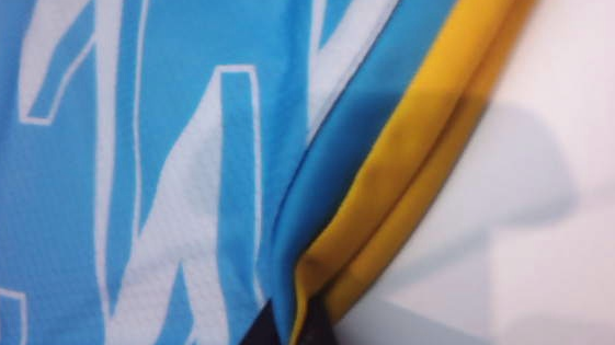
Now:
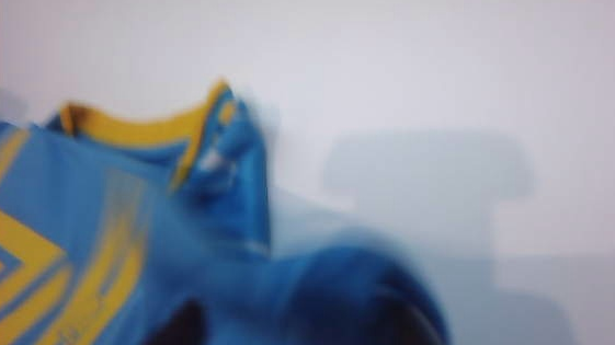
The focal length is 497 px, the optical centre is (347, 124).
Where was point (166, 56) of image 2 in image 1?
out of view
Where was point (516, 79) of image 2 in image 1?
out of view
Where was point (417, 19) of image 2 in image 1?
out of view
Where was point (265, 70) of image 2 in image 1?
out of view
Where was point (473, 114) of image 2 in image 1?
out of view
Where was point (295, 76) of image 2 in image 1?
out of view
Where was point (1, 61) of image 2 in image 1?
out of view
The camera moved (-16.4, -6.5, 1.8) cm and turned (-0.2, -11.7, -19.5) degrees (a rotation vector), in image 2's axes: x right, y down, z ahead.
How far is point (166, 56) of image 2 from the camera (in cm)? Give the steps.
Match in image 1: out of view, so can't triangulate
Estimated depth ≈ 32.5 cm
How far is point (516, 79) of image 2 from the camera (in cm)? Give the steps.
Match in image 1: out of view, so can't triangulate
Estimated depth ≈ 20.5 cm
